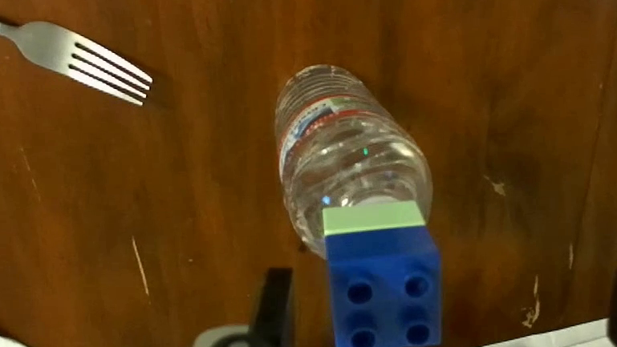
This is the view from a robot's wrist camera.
Question: Work out how far the surface at x=311, y=264 is from the stacked blocks at x=383, y=276. Report lengths in cm.
Answer: 26

Question: Which is at less depth: the surface at x=202, y=240 or the stacked blocks at x=383, y=276?
Answer: stacked blocks at x=383, y=276

Question: Work out how far the surface at x=229, y=230 is from the camera's viewpoint. Report lengths in cm.
Answer: 41

